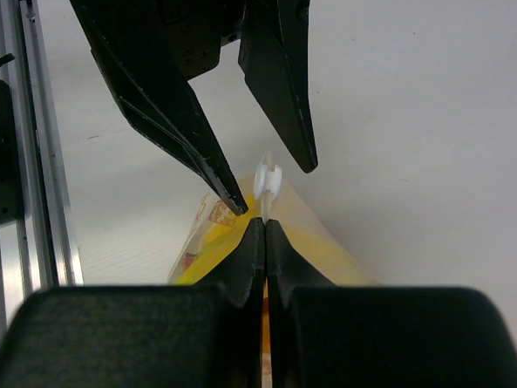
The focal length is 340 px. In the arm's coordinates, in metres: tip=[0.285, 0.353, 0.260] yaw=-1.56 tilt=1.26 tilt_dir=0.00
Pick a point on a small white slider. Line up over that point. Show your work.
Small white slider: at (267, 179)
Spot straight below the gripper: (263, 285)
Offset right in the picture ≈ 0.000 m
Offset up in the picture ≈ 0.017 m
Picture right, in the arm's axes = (cos(yaw), sin(yaw)) = (cos(-1.56), sin(-1.56)) = (0.011, -1.000)
Picture up, in the arm's axes = (-sin(yaw), cos(yaw)) = (1.000, 0.011)
Move = offset right × picture right + offset up × picture up = 0.000 × (0.011, -1.000) + 0.017 × (1.000, 0.011) = (0.017, 0.000) m
Target = tip + move = (0.285, 0.353) + (0.017, 0.000) = (0.302, 0.353) m
Distance to move = √(0.017² + 0.000²) = 0.017 m
Lined up before the move (within 0.02 m)? 0.017 < 0.02, so yes
